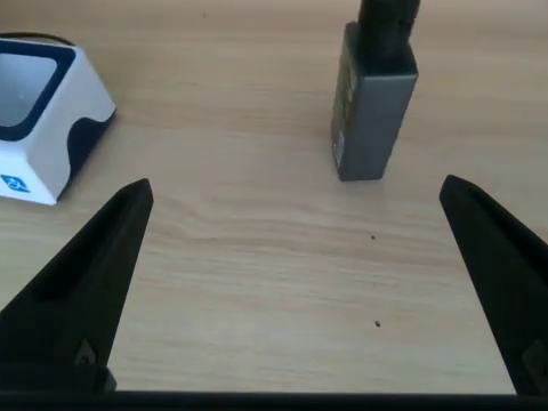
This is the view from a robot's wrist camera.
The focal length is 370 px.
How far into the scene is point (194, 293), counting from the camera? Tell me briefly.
I'd estimate 24.0 cm.
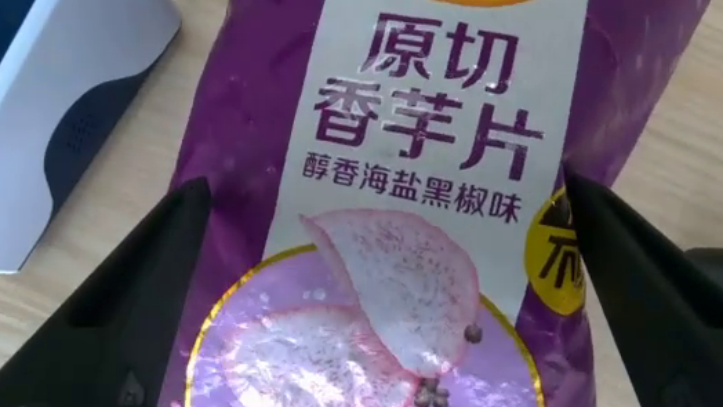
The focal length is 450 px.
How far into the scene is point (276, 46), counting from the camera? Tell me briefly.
I'd estimate 12.2 cm.
